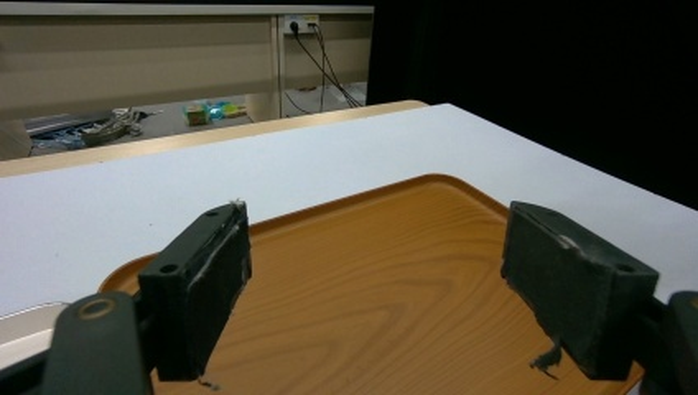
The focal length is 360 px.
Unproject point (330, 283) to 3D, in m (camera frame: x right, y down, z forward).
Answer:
(-0.016, 0.074, 0.308)

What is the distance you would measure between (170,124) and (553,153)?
7.413ft

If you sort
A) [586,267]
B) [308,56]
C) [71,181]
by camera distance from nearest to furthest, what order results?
[586,267] < [71,181] < [308,56]

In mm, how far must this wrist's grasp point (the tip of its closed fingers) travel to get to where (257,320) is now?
196

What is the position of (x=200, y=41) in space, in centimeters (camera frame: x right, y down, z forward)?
(-62.4, -65.2, 148.6)

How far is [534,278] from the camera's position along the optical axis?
0.258 ft

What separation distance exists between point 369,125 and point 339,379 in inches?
17.17

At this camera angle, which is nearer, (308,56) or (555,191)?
(555,191)

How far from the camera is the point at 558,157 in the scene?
0.541m

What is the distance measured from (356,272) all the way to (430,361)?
0.322 ft

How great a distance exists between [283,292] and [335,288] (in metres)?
0.043

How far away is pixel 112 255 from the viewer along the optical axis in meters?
0.322

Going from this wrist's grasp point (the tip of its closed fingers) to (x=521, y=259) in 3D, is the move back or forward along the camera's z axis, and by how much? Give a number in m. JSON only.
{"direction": "back", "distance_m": 0.030}

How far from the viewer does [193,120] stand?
88.12 inches

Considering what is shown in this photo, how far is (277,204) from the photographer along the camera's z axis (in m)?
0.404

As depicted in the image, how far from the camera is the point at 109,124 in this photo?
2.107 m

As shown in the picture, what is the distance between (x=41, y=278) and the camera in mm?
295

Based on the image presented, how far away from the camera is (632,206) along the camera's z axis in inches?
17.17

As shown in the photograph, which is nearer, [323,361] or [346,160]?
[323,361]

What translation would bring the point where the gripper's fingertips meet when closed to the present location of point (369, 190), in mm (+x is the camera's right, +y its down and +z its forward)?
(15, -17, 324)

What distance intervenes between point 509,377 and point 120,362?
26.7cm

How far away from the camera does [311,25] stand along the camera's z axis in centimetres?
162.8

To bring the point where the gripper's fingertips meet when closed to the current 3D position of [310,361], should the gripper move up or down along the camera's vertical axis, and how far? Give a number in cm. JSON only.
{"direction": "down", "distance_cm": 10.6}

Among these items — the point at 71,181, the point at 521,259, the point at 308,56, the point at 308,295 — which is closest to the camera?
the point at 521,259

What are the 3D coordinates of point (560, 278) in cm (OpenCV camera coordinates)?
(4.2, 1.6, 7.0)

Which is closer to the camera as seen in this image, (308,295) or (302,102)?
(308,295)

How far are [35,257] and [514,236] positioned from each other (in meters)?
0.393
